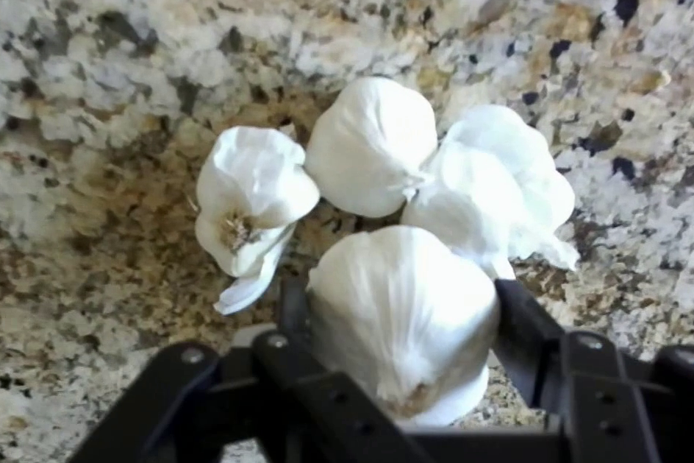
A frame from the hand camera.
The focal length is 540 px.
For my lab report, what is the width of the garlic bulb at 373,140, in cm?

4.1

